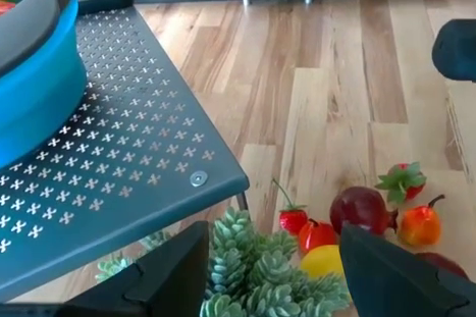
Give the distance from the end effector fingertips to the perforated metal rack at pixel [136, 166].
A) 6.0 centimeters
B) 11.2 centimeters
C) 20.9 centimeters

B

